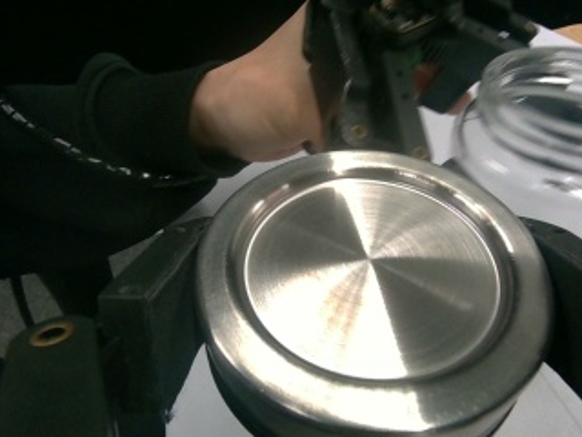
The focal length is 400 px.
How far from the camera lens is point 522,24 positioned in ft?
0.55

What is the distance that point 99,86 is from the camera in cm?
23.5

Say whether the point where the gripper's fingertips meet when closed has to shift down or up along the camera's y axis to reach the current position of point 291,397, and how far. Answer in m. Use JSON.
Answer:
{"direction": "down", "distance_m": 0.020}

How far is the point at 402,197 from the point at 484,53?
119mm

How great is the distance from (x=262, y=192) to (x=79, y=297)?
1.508 ft

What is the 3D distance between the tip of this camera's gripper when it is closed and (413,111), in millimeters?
54

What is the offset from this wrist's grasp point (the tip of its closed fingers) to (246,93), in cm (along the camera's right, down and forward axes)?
(-4.0, -6.9, 8.9)

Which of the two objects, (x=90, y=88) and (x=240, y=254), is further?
(x=90, y=88)

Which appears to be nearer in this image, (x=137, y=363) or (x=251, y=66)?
(x=137, y=363)

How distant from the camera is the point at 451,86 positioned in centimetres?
19.0

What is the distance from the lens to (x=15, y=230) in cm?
29.1

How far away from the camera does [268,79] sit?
192 mm

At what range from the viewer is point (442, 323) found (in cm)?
6.6

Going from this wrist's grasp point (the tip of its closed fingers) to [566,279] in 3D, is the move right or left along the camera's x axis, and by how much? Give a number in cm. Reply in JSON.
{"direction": "right", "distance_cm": 3.2}

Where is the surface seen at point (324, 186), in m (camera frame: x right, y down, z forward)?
(0.008, -0.007, 0.086)

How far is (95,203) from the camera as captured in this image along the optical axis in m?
0.27

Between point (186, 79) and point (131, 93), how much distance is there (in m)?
0.03

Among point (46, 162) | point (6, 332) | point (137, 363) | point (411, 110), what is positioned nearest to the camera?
point (137, 363)

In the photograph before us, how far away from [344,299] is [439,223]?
1.03 inches

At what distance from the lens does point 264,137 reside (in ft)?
0.68

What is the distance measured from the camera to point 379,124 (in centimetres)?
13.9

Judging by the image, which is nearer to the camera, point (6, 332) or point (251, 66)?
point (251, 66)

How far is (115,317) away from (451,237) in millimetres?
62

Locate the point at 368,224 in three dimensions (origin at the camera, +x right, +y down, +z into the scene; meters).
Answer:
(0.016, 0.001, 0.079)

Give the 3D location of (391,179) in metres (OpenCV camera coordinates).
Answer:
(0.023, -0.009, 0.086)

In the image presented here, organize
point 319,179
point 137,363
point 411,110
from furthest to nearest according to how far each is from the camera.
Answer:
1. point 411,110
2. point 319,179
3. point 137,363
